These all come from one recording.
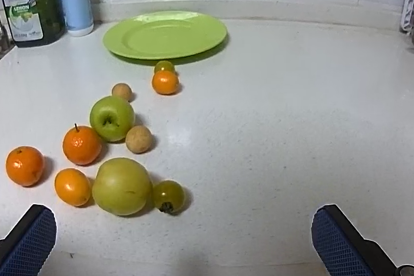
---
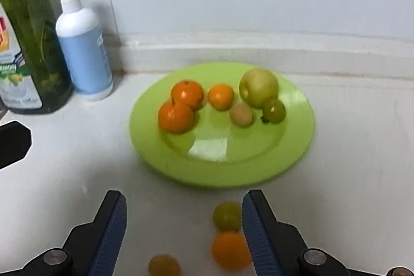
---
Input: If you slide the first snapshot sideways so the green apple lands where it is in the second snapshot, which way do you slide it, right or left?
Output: right
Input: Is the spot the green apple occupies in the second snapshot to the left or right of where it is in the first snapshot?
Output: right
